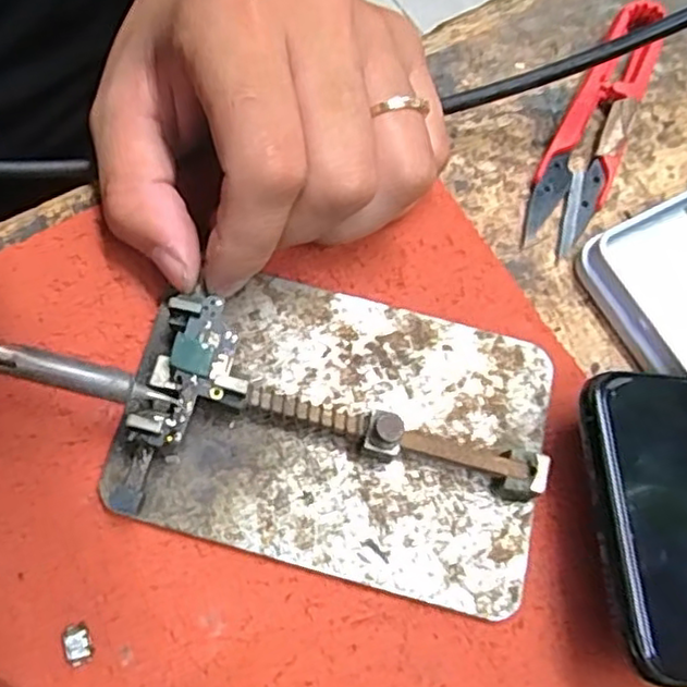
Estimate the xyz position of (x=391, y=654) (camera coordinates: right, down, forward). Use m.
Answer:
(0.011, 0.082, 0.193)

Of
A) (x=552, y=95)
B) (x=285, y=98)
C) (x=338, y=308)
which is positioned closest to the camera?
(x=285, y=98)

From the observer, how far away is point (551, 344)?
0.228m

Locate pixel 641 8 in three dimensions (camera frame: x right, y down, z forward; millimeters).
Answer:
(103, -120, 265)

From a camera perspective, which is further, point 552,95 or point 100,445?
point 552,95

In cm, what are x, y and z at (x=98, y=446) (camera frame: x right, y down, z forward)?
(-7.2, 3.0, 19.8)

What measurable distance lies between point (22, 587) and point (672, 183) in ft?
0.799

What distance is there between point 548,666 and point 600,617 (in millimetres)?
20

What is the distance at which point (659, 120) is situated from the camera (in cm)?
26.5

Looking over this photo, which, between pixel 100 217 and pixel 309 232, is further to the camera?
pixel 100 217

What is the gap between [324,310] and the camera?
0.712 ft

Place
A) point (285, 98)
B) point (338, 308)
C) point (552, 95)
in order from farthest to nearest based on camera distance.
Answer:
point (552, 95), point (338, 308), point (285, 98)

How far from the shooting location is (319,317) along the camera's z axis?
21.6 centimetres

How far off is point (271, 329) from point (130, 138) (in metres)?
0.071

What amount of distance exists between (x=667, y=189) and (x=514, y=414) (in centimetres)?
10.3

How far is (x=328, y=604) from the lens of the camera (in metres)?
0.194

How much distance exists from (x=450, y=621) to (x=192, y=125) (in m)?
0.160

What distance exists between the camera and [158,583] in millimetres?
189

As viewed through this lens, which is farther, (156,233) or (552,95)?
(552,95)

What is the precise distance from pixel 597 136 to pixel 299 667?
198mm

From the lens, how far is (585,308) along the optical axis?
0.779 feet

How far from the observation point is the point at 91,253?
217mm

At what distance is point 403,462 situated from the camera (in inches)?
8.09
